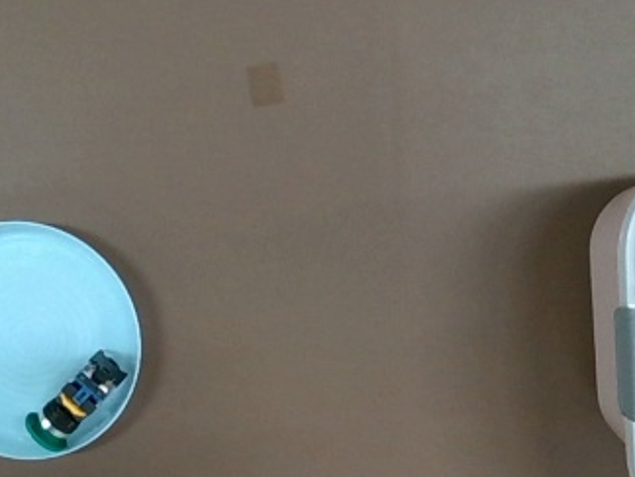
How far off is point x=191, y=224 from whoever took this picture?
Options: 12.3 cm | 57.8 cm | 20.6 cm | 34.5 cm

57.8 cm

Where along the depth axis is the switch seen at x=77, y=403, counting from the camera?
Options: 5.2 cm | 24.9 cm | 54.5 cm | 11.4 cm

54.5 cm

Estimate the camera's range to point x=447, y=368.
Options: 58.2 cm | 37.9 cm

58.2 cm

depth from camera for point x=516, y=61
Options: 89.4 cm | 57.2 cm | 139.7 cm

57.2 cm

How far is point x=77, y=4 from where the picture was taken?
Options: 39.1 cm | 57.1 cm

57.1 cm

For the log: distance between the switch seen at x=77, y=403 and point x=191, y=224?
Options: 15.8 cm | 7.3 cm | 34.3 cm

15.8 cm

